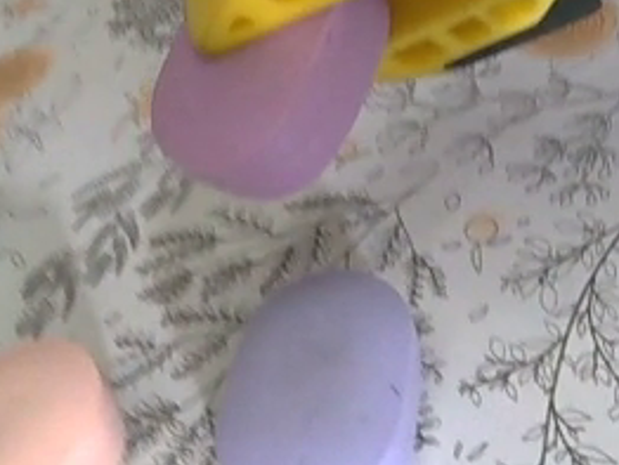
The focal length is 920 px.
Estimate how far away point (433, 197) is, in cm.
26.3
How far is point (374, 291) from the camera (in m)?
0.208
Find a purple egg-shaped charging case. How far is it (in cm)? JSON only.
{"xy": [317, 416], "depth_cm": 18.6}
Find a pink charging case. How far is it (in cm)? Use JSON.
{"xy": [29, 435], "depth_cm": 19.4}
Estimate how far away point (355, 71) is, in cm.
18.6
